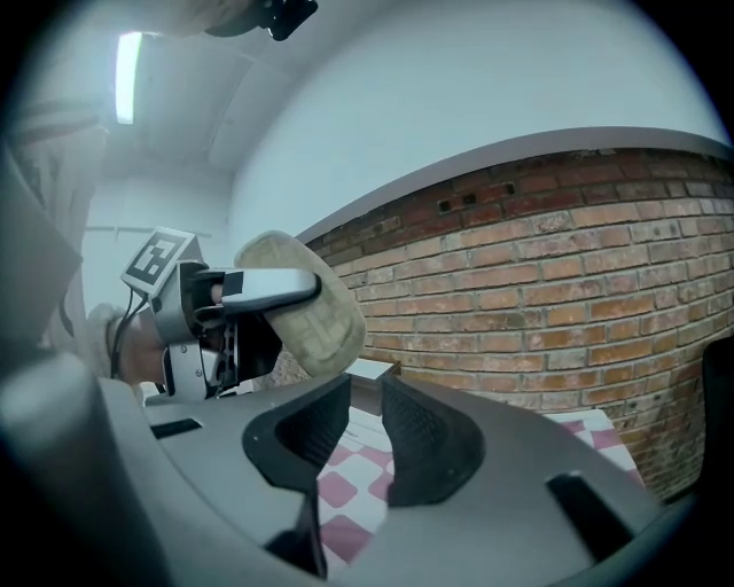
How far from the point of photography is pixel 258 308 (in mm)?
127

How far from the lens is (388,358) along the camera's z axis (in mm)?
601

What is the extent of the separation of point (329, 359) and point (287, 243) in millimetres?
117

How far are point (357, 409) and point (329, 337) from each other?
355mm

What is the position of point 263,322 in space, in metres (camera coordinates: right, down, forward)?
(-0.118, 0.034, 0.175)

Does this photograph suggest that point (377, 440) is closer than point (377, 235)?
Yes

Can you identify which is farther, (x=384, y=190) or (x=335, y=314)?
(x=384, y=190)

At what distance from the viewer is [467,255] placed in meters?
0.440

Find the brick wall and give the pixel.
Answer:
[552,265]

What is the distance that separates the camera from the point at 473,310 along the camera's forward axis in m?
0.434

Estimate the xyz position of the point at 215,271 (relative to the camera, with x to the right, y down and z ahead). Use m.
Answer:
(-0.122, -0.017, 0.111)

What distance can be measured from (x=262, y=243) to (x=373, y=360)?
43.7 cm

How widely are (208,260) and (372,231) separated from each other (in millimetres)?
2221

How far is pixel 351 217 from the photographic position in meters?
0.616

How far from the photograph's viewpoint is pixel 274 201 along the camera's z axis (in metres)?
0.869

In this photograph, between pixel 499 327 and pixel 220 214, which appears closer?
pixel 499 327

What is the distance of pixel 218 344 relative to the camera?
0.439 feet

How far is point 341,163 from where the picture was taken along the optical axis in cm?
53.4
